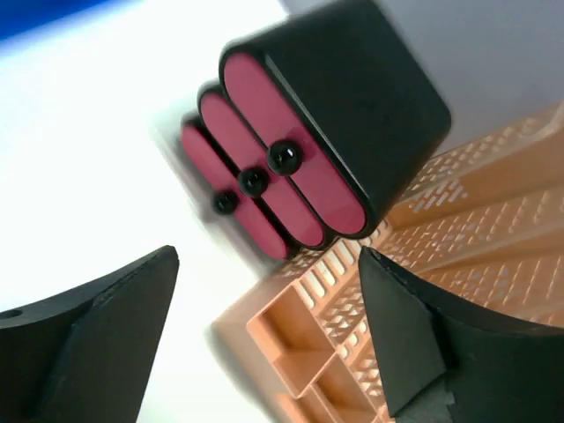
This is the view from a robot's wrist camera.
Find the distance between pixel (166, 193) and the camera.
Approximately 0.377m

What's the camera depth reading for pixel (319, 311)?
Approximately 0.438m

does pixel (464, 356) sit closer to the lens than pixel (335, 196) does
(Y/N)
Y

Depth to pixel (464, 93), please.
Approximately 0.458m

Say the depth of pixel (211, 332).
Approximately 0.364m

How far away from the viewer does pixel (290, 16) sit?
Approximately 0.551m

